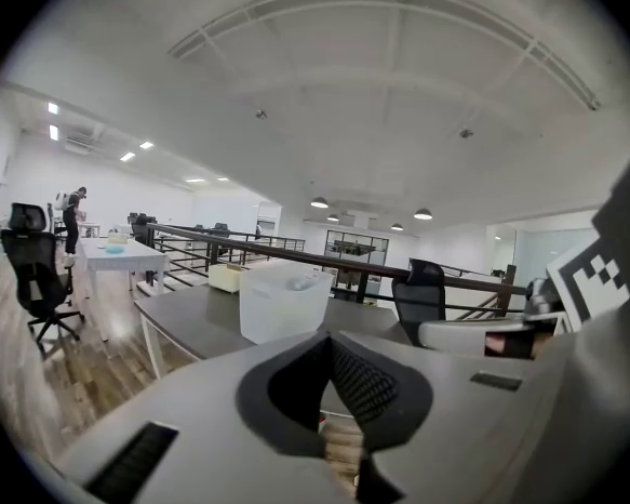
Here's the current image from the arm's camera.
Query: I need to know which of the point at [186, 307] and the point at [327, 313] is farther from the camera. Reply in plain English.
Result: It's the point at [327, 313].
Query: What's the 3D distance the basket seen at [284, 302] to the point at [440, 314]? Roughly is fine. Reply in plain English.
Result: Close to 1014 mm.
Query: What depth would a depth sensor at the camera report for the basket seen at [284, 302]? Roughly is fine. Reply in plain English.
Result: 456 mm from the camera.
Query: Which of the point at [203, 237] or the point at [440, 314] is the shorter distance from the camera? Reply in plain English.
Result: Looks like the point at [440, 314].
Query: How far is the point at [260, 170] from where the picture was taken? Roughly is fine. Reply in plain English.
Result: 3656 mm.
